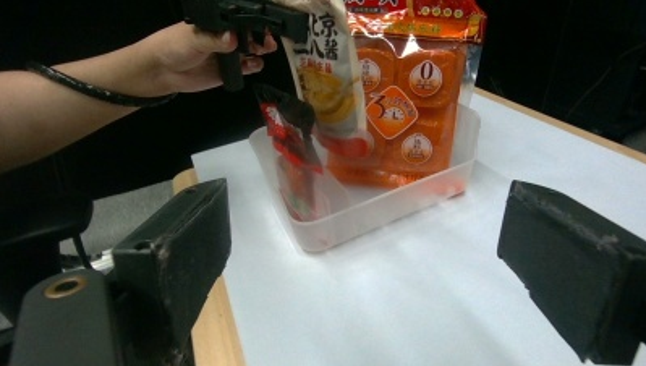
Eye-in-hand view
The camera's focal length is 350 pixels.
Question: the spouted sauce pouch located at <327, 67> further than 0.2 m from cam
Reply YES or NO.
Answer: YES

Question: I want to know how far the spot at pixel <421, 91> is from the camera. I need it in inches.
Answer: 15.4 in, roughly.

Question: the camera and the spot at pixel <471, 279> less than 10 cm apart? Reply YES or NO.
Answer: NO

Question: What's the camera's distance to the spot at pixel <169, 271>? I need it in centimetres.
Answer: I'd say 6.3 cm.

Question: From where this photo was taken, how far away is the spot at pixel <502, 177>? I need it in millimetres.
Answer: Close to 429 mm.

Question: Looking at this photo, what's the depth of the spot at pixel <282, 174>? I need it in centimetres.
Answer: Maybe 36.4 cm.

